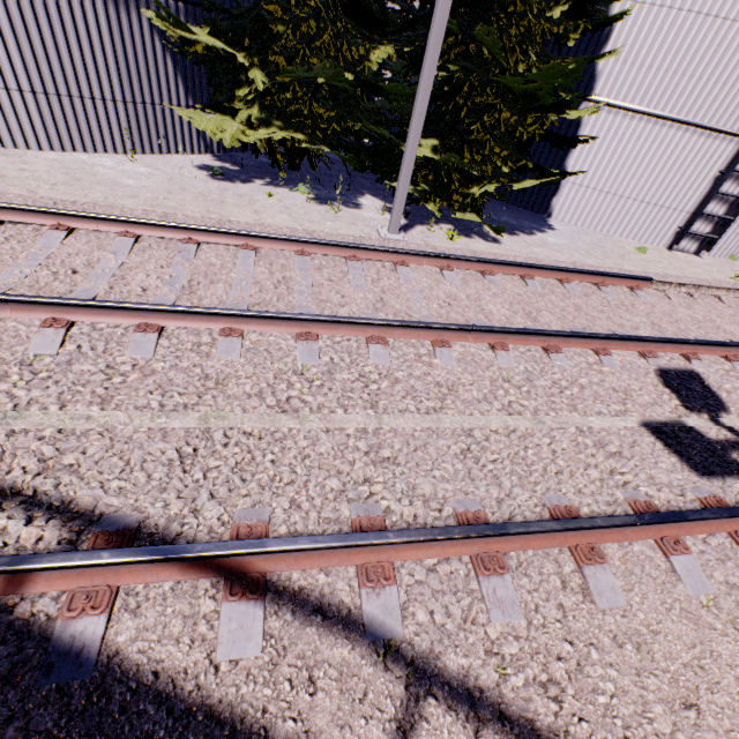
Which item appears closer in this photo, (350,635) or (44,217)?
(350,635)

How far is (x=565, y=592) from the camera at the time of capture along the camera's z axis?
2.46 meters

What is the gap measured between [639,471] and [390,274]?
3941 mm

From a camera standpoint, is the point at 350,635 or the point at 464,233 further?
the point at 464,233

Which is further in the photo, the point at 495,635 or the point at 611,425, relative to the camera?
the point at 611,425

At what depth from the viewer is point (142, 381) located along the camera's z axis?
329cm

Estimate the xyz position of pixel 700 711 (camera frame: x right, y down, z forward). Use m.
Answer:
(1.88, 1.94, 2.10)

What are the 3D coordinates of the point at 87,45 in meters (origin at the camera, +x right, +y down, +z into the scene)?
(-5.27, -6.04, 6.89)

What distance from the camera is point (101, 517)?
2.28 m

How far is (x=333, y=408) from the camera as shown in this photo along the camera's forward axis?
11.5 ft

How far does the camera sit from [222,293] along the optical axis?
4418 millimetres

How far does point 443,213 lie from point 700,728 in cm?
929

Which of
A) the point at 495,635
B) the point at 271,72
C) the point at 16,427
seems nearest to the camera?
the point at 495,635

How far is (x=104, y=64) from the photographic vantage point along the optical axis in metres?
7.16

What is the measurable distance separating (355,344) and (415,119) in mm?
4322

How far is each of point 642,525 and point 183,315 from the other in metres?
4.43

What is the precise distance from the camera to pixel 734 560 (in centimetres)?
289

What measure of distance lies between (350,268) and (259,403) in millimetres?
2909

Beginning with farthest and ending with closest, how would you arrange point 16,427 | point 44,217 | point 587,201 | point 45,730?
point 587,201, point 44,217, point 16,427, point 45,730

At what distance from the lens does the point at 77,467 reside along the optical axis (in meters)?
2.57

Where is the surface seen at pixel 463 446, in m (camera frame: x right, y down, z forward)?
(0.86, 0.70, 3.38)

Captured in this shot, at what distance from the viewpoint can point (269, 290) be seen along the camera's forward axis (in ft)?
15.4

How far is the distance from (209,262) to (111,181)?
3.84m
